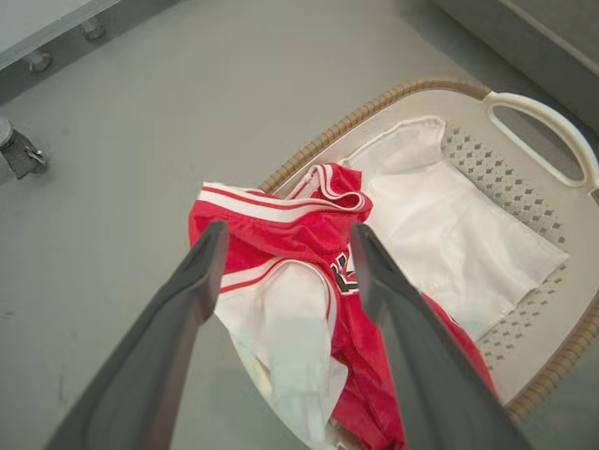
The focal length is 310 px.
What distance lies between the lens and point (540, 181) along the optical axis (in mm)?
265

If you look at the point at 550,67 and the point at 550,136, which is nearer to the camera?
the point at 550,67

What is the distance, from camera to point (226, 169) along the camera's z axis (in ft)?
1.389

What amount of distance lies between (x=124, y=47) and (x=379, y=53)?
0.421m

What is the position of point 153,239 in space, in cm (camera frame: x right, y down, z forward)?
(-18.6, 1.8, 38.4)

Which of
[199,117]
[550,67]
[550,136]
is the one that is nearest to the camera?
[550,67]

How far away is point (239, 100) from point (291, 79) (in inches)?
3.51

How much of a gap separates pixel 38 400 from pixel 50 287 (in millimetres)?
125

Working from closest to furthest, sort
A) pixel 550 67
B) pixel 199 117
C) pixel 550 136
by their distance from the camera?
pixel 550 67 < pixel 550 136 < pixel 199 117

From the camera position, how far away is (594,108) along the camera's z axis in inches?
12.37

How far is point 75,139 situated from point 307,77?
1.191 feet

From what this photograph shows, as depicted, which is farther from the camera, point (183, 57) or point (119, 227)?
point (183, 57)

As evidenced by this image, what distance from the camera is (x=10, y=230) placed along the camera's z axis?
373 mm

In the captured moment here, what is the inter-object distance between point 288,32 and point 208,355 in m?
0.513

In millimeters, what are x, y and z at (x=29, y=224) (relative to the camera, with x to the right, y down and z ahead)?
(-357, 0, 378)

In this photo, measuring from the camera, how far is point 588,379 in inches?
11.87

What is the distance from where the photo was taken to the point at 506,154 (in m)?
0.273

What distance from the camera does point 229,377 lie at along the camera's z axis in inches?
13.23

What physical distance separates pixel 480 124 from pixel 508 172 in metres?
0.050

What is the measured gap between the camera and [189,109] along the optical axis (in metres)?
0.455

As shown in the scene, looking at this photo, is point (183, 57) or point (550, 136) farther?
point (183, 57)

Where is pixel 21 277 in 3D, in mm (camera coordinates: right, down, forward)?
(-346, 67, 355)

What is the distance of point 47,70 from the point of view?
471mm
